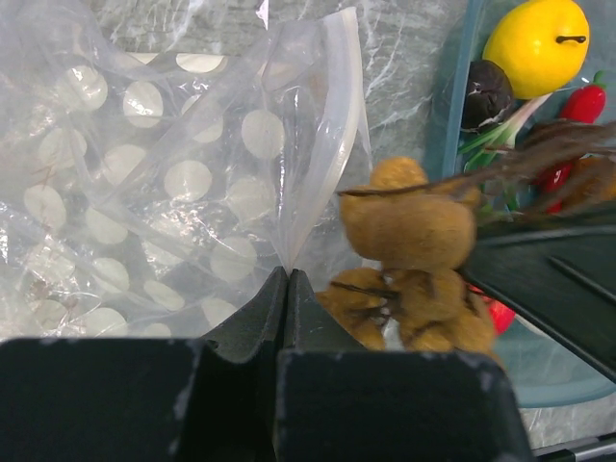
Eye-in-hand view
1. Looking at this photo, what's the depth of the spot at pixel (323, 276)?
0.327 meters
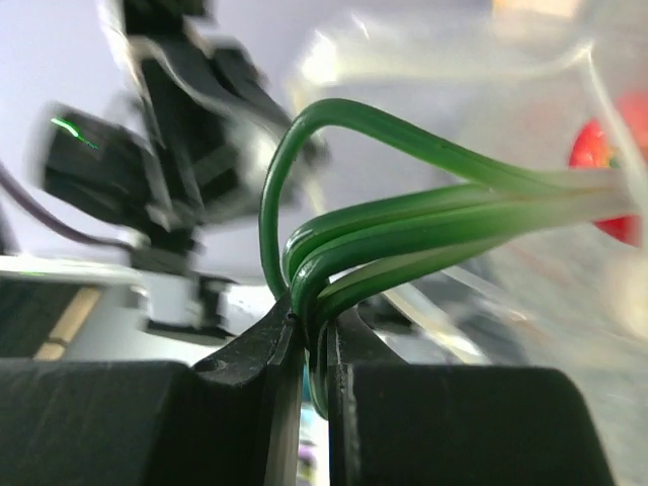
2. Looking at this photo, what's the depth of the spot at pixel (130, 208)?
0.289 meters
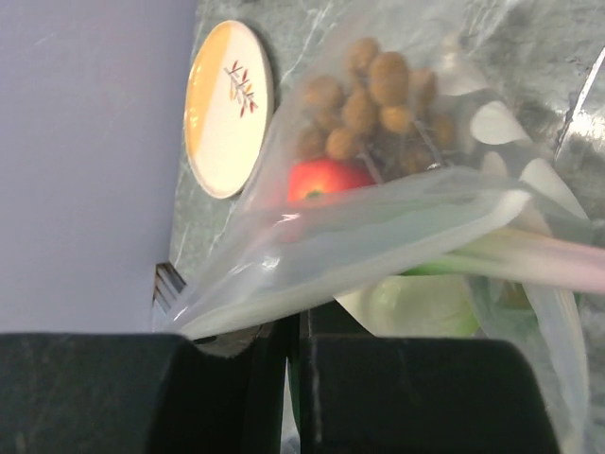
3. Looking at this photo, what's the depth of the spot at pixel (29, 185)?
0.511 meters
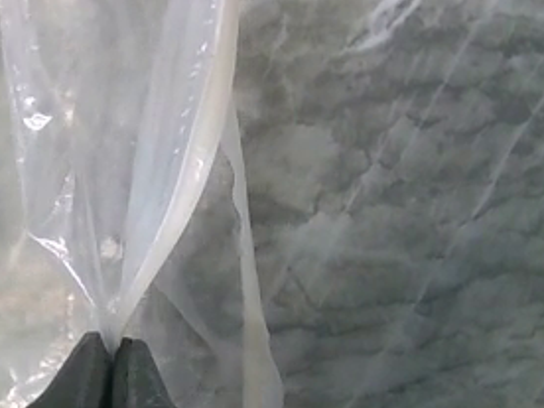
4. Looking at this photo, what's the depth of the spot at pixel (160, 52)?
0.156 meters
